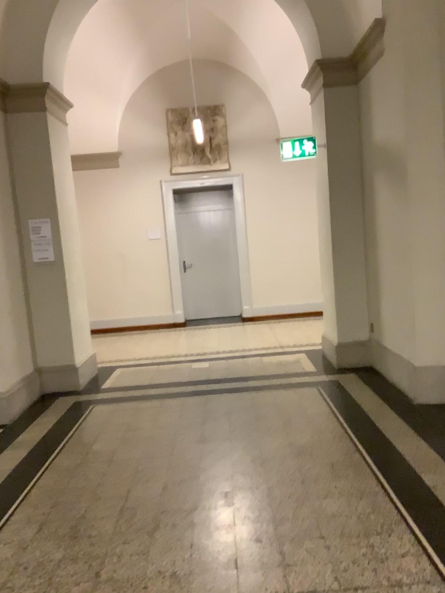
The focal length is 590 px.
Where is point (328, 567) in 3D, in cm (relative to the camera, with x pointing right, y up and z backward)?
(44, -113, -243)

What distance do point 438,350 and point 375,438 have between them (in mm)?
1084

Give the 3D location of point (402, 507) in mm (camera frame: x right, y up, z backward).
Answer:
(896, -1048, -2895)

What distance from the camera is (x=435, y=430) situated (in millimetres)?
3922

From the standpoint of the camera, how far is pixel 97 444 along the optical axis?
4.17 metres

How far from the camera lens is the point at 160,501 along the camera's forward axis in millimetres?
3152

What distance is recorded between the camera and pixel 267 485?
3276 mm

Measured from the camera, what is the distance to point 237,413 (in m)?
4.66

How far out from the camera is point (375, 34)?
4.95m

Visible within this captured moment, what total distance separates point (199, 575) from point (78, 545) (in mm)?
667

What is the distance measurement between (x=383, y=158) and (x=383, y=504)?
294 cm

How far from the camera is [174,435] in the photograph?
4.23 meters

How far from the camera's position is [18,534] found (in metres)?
2.91

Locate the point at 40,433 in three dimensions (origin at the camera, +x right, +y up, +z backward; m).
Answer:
(-1.40, -1.05, -4.50)

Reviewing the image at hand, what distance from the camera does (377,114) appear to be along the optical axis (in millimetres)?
4937
